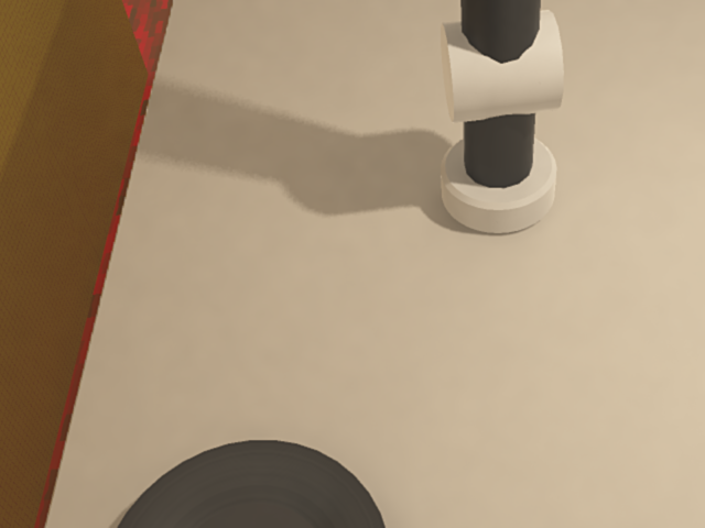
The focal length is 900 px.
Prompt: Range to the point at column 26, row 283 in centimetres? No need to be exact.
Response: 138

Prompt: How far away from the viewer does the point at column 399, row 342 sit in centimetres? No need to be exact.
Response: 67

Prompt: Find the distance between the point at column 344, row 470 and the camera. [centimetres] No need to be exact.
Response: 58

